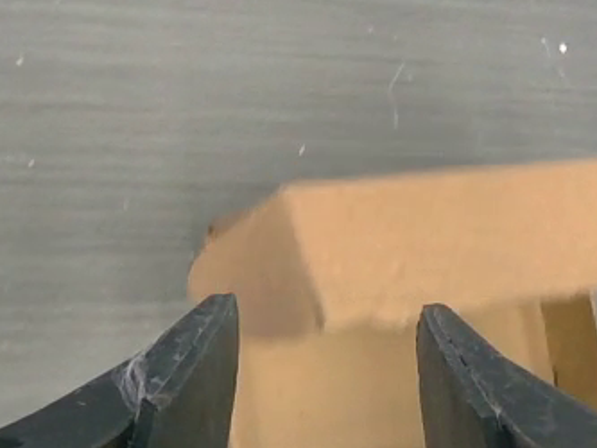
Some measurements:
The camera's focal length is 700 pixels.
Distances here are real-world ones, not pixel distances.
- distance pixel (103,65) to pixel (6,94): 6.7 cm
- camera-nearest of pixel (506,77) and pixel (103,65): pixel (103,65)
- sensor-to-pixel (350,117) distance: 53.5 cm
